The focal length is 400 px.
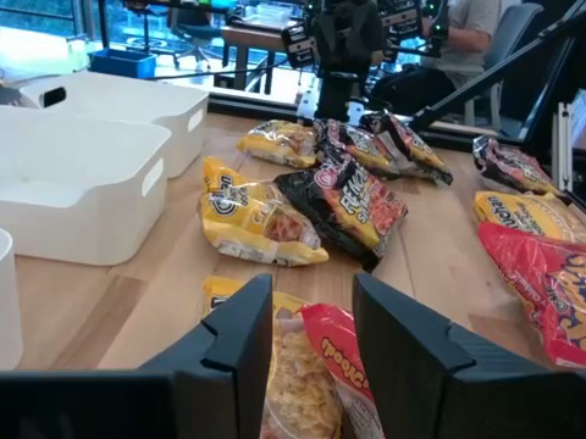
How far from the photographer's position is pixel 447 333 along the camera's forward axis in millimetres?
72

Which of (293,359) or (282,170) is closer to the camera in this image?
(293,359)

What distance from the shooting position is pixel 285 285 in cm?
33.6

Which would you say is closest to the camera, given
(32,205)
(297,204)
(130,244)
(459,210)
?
(32,205)

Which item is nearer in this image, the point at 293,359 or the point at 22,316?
the point at 293,359

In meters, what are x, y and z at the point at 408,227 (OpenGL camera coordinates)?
(0.130, -0.009, -0.453)

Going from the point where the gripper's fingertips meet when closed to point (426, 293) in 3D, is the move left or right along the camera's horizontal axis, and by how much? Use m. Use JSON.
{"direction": "right", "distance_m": 0.113}

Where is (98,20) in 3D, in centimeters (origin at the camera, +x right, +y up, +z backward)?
(-193.4, 198.2, -382.9)

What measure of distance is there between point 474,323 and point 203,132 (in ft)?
1.330

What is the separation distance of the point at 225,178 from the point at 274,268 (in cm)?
10.8

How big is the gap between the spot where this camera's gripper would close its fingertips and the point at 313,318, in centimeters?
10.6

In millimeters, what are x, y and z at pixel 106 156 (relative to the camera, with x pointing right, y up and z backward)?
(-195, 66, -406)

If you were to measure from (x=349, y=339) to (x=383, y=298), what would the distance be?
0.388ft

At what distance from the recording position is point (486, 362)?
61 millimetres

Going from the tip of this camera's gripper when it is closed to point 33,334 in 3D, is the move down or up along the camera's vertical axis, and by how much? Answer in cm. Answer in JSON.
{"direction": "down", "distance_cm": 5.7}

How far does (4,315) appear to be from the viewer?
0.682 ft

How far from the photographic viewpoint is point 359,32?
0.508 metres

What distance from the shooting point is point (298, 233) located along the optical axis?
0.353 metres

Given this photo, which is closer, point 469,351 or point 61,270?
point 469,351

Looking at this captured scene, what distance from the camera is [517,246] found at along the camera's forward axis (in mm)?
347

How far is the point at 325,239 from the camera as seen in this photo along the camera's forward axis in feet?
1.322

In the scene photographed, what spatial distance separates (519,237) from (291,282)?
0.205 meters

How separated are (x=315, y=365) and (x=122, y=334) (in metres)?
0.137

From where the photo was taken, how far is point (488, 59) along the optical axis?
2623mm

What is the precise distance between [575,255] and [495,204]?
124 mm

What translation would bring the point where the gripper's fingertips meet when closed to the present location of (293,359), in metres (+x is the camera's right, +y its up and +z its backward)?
(-0.005, -0.061, -0.121)

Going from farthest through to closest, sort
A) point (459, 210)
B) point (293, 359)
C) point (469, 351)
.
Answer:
point (459, 210) → point (293, 359) → point (469, 351)
